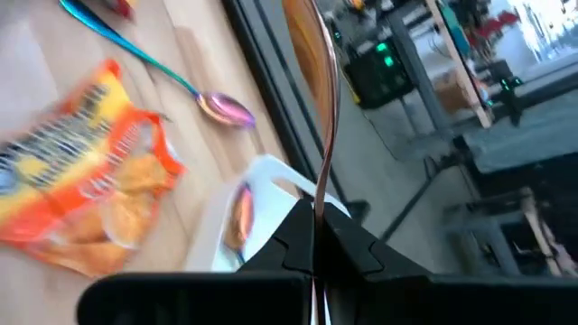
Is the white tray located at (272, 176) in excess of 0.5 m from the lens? no
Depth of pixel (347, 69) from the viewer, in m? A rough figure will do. I'd estimate 2.77 m.
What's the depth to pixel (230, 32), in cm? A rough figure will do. It's about 40 cm away.
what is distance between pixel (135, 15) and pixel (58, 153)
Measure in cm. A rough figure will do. Approximately 19 cm.
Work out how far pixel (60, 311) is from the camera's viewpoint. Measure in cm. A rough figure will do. Depth: 19 cm.
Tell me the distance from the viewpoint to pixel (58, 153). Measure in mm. It's 182 mm away.
